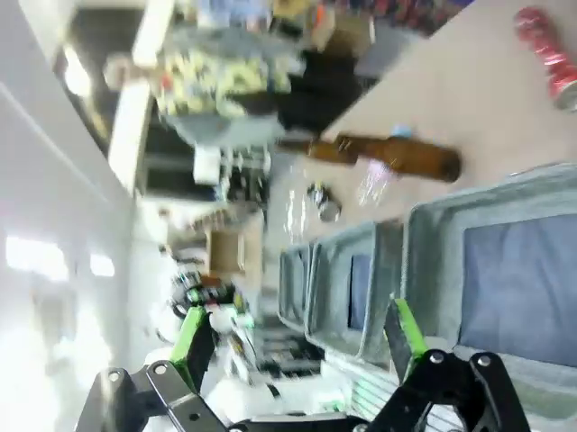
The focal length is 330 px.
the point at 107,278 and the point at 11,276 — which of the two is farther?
the point at 107,278

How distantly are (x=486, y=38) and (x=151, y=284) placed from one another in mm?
5466

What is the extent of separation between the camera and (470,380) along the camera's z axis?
8.5cm

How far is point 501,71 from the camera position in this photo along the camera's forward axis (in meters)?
0.344

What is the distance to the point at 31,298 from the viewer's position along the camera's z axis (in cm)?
193.3

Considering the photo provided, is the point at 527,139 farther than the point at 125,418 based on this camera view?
Yes

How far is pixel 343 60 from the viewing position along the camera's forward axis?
1.327m

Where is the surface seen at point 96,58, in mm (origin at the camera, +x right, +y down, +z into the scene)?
(-3077, -2628, 4101)

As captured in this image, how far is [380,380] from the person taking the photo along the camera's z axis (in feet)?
2.599

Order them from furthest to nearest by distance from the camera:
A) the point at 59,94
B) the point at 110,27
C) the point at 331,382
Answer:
the point at 110,27
the point at 59,94
the point at 331,382

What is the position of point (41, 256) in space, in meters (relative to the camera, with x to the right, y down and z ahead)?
(-2.062, 0.281, 2.168)

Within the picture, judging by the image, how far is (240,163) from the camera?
15.806 feet

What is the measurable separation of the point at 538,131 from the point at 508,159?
0.058 meters

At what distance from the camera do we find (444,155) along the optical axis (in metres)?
0.420

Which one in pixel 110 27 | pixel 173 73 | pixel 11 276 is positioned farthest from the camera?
pixel 110 27

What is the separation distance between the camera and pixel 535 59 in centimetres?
28.7

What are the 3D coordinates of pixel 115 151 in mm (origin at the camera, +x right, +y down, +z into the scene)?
(-2833, -1162, 4747)

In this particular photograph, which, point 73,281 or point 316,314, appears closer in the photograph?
point 316,314

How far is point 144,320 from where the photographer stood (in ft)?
16.131

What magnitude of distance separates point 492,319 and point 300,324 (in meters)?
0.573

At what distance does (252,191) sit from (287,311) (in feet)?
12.210

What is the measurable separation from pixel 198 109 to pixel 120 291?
424.9 centimetres

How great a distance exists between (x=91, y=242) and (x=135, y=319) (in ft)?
6.691
